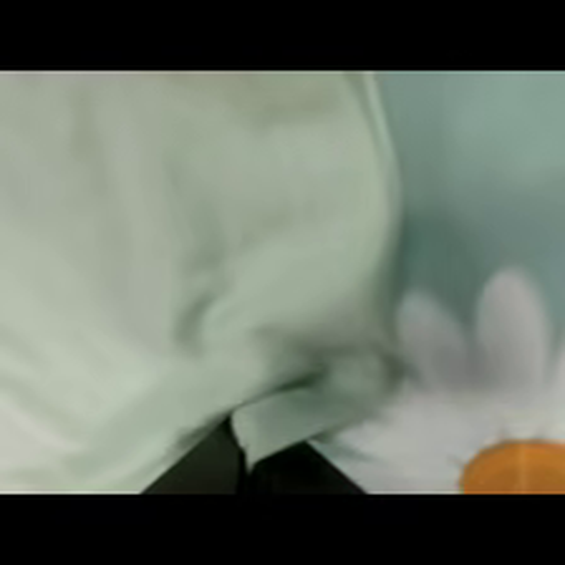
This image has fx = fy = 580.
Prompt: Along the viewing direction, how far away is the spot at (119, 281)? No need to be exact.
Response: 0.17 metres

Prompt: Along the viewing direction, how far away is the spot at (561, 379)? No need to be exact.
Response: 0.13 metres

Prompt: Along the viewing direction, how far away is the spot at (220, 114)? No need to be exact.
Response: 0.13 metres

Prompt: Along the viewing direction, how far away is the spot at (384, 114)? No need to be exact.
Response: 0.12 metres

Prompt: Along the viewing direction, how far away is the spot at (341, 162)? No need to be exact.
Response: 0.13 metres

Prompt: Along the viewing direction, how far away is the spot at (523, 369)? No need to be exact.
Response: 0.14 metres

